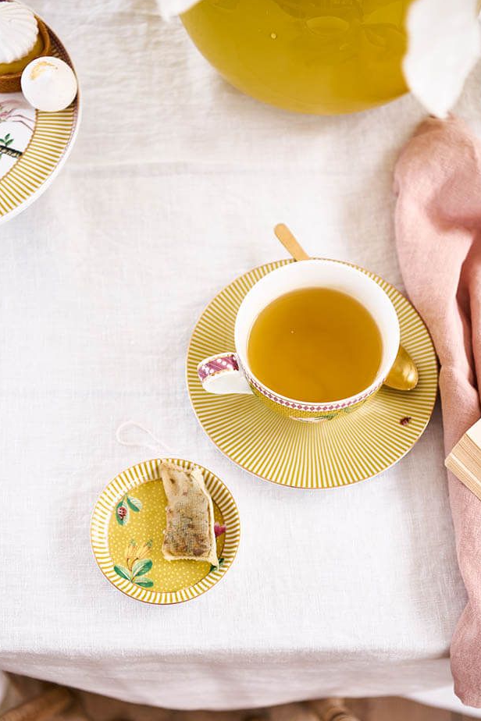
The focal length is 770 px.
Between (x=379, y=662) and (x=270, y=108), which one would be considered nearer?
(x=379, y=662)

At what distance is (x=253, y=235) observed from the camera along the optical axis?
630 millimetres

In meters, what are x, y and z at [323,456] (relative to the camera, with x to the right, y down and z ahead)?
(0.06, 0.07, 0.54)

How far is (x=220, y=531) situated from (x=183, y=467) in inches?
2.0

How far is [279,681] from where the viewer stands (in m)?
0.61

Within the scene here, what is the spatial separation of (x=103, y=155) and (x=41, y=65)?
0.09 metres

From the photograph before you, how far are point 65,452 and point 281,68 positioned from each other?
321 mm

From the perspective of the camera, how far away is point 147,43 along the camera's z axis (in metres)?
0.70

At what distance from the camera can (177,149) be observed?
2.16ft

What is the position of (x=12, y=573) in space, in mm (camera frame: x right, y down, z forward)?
(-156, 147, 524)

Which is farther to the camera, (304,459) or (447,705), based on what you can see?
(447,705)

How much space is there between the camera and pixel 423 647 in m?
0.51

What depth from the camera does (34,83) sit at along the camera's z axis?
0.59 metres

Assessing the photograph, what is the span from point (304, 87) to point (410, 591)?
14.7 inches

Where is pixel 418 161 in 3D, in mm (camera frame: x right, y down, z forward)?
(143, -161, 623)

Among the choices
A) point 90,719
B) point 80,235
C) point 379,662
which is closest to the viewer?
point 379,662

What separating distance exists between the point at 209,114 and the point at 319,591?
0.41m

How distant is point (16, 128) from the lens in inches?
23.7

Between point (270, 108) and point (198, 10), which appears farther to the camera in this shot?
point (270, 108)

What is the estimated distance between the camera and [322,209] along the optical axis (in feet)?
2.09

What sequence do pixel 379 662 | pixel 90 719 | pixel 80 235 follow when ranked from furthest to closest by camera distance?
1. pixel 90 719
2. pixel 80 235
3. pixel 379 662

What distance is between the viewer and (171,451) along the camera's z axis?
0.56 metres

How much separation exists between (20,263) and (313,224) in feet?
0.79
